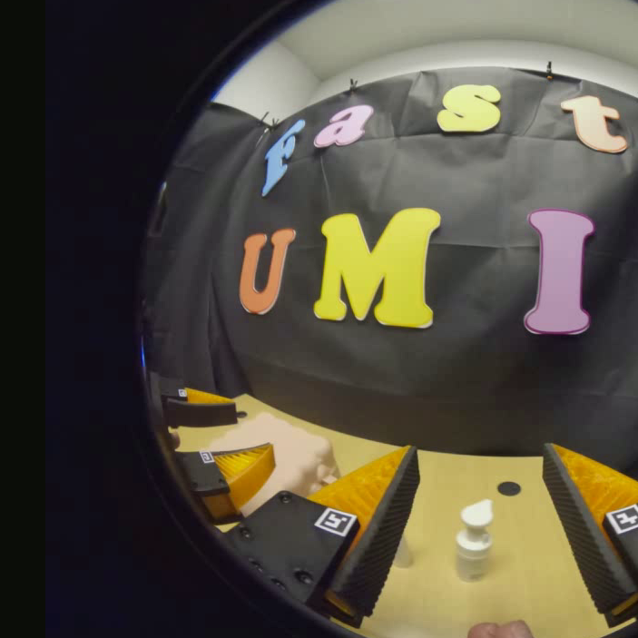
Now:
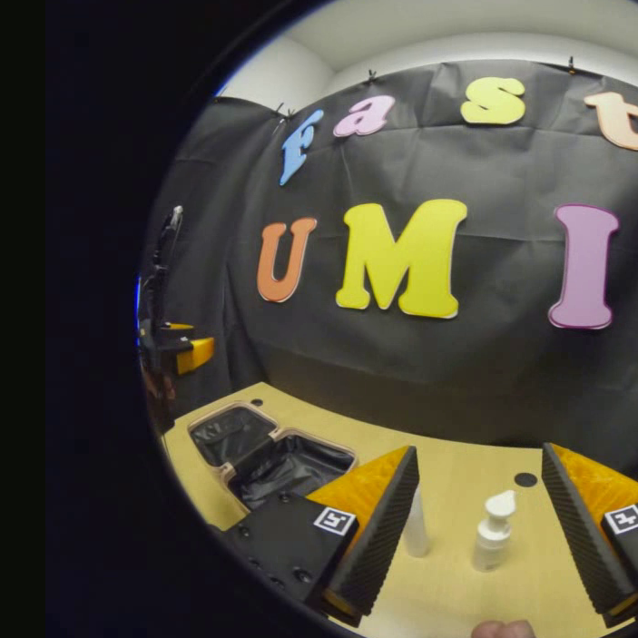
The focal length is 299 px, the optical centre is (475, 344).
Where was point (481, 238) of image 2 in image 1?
[455, 246]
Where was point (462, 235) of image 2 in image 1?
[436, 244]
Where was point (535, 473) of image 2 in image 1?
[521, 480]
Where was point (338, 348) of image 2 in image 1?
[317, 360]
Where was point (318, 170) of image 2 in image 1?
[298, 180]
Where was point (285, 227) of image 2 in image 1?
[266, 238]
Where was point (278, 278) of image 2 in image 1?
[259, 289]
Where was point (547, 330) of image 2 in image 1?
[524, 337]
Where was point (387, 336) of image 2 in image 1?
[363, 347]
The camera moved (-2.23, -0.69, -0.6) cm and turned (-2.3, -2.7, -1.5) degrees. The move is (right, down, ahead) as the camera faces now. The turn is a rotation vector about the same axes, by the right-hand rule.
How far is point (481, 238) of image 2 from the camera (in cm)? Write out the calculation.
Same point in image 1: (455, 246)
Lens distortion: too large to triangulate
Estimated depth ≈ 69.1 cm
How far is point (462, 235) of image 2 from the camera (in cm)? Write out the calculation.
Same point in image 1: (436, 244)
Lens distortion: too large to triangulate
Estimated depth ≈ 69.8 cm
